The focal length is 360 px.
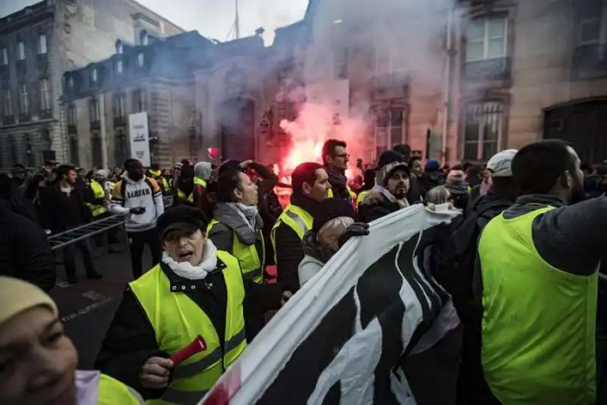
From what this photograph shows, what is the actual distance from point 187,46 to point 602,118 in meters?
18.7

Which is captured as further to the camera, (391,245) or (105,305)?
(105,305)

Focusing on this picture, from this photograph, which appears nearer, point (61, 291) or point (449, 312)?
point (449, 312)

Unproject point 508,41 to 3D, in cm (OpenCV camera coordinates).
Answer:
(636, -500, 1119)

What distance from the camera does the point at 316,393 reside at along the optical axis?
3.56ft

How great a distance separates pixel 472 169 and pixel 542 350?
5.49 m

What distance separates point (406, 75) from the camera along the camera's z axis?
12.2 meters

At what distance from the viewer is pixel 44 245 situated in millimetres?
2117

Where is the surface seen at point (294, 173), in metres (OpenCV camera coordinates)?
(-0.06, -0.20, 2.53)

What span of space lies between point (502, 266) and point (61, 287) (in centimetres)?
523

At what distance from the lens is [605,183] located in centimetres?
407

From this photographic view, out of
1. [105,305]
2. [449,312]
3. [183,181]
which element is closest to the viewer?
[449,312]

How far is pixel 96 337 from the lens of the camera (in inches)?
131

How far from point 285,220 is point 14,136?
1240 inches

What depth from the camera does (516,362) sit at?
52.7 inches

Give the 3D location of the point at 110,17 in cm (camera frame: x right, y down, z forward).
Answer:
(-1199, -1152, 2242)

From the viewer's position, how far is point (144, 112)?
18781mm

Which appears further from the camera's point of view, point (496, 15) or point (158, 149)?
point (158, 149)

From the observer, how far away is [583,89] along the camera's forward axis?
34.2ft

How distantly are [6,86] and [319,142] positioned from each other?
2245 cm

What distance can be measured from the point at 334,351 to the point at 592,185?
5.41 meters

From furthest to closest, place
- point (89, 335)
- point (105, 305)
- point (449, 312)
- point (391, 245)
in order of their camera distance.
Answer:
point (105, 305) > point (89, 335) > point (449, 312) > point (391, 245)

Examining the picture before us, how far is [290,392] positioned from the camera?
0.95 metres
